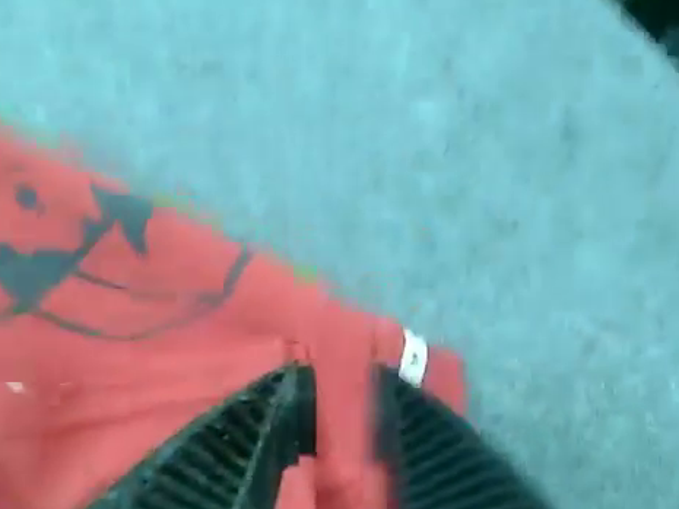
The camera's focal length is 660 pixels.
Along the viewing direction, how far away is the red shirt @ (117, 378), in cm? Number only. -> 25.5
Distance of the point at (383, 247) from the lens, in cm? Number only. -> 28.5
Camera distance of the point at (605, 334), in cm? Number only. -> 29.4
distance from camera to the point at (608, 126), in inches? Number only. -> 12.4
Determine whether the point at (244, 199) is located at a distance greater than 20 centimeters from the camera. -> yes
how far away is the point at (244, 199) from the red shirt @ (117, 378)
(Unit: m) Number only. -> 0.087
